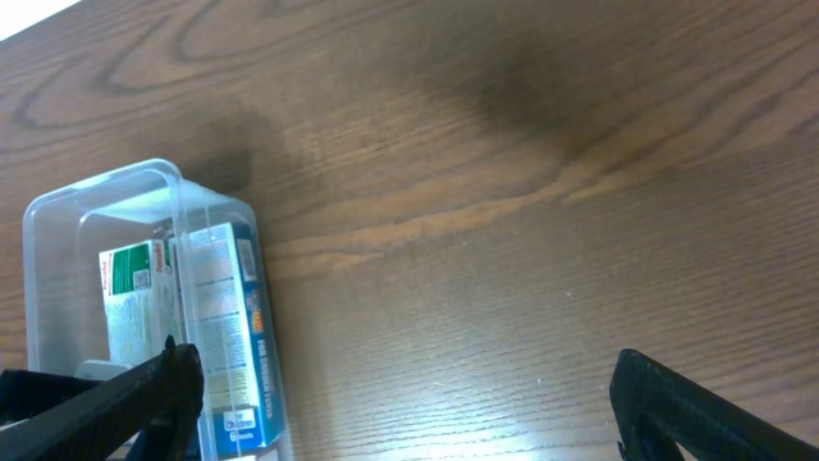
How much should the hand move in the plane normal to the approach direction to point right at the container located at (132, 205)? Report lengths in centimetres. You'd move 19.4 centimetres to the left and 3.4 centimetres down.
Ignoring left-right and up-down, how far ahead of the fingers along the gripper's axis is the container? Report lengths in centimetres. Close to 19.8 centimetres.
